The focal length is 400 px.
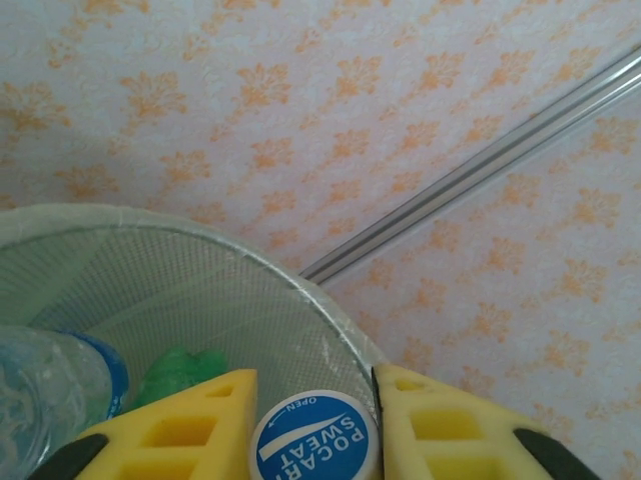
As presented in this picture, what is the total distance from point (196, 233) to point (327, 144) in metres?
0.290

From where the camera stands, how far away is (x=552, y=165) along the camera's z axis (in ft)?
1.742

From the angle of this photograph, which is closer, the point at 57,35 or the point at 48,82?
the point at 57,35

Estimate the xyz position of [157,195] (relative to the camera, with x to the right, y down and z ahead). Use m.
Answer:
(-0.177, -0.051, 0.440)

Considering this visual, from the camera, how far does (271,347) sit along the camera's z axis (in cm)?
25.6

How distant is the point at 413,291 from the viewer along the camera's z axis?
62.1cm

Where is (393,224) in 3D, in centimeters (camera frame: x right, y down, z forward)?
(12.5, -2.7, 63.5)

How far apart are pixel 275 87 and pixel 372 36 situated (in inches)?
3.84

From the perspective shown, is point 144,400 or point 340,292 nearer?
point 144,400

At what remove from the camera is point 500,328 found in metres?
0.532

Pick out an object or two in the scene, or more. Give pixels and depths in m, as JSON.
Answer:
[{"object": "cap", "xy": [315, 440], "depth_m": 0.077}]

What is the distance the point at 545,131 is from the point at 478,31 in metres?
0.214

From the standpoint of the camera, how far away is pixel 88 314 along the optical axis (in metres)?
0.206

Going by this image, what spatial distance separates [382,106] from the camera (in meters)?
0.430

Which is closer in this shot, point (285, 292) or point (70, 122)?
point (285, 292)

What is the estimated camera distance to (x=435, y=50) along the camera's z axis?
15.17 inches

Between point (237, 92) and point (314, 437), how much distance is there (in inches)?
13.31

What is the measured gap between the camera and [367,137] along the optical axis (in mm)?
467
